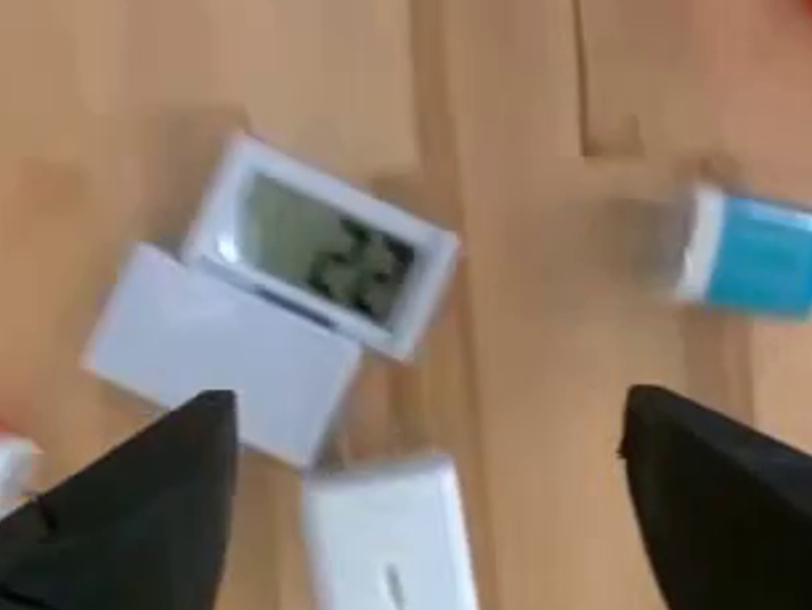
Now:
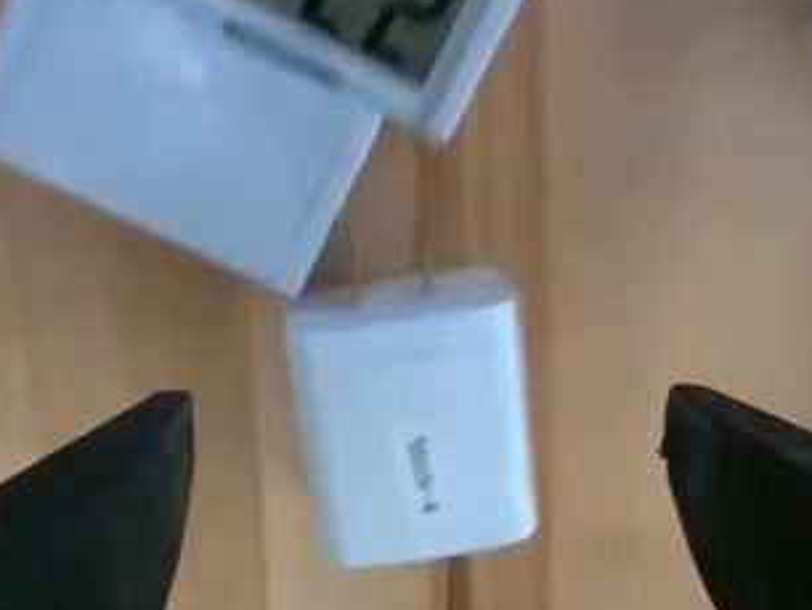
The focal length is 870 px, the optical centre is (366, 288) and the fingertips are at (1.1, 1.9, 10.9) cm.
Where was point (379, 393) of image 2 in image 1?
[364, 531]
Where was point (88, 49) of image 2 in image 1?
[171, 308]
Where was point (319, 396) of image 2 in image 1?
[322, 537]
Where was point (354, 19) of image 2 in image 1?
[342, 285]
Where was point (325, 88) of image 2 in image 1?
[325, 330]
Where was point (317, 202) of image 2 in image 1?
[319, 403]
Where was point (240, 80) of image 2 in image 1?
[268, 326]
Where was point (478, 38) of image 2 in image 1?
[422, 294]
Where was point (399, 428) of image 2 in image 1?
[378, 558]
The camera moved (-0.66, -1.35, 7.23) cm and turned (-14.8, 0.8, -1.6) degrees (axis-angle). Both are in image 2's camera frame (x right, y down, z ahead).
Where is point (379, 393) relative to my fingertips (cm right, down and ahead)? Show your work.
Match in image 1: (364, 531)
Lens distortion: small
Without the rotation = (364, 531) rotated by (14.8, -0.8, 1.6) degrees = (349, 300)
Shift in y = 300 - 393 = -93 px
Pixels from centre = 300 - 288 = 12 px
Depth = (focal length * move down - pixels from centre * move ahead) / shift = (870 * (-1.35) - 12 * 7.23) / (-93) = (-1174.5 - 86.76) / (-93) = -1261.26 / (-93) = 13.6 cm
Right of the camera = (x - centre x) * depth / focal length = (379 - 366) * 13.6 / 870 = 0.2 cm
Down from the camera = (y - centre y) * depth / focal length = (393 - 288) * 13.6 / 870 = 1.6 cm
From the fingertips = (right, down, depth) - fingertips = (0.2, 1.6, 13.6) - (1.1, 1.9, 10.9) = (-0.9, -0.3, 2.7) cm
Between the fingers? no
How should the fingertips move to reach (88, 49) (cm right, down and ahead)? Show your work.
Match in image 1: (171, 308)
Lens distortion: small
Without the rotation = (171, 308) rotated by (14.8, -0.8, 1.6) degrees = (155, 73)
Shift in x = 155 - 88 = 67 px
Pixels from centre = 155 - 366 = -211 px
Depth = (focal length * move right - pixels from centre * move ahead) / shift = (870 * (-0.66) - (-211) * 7.23) / 67 = (-574.2 - (-1525.53)) / 67 = 951.33 / 67 = 14.2 cm
Right of the camera = (x - centre x) * depth / focal length = (88 - 366) * 14.2 / 870 = -4.5 cm
Down from the camera = (y - centre y) * depth / focal length = (49 - 288) * 14.2 / 870 = -3.9 cm
From the fingertips = (right, down, depth) - fingertips = (-4.5, -3.9, 14.2) - (1.1, 1.9, 10.9) = (-5.6, -5.8, 3.3) cm
Between the fingers? no
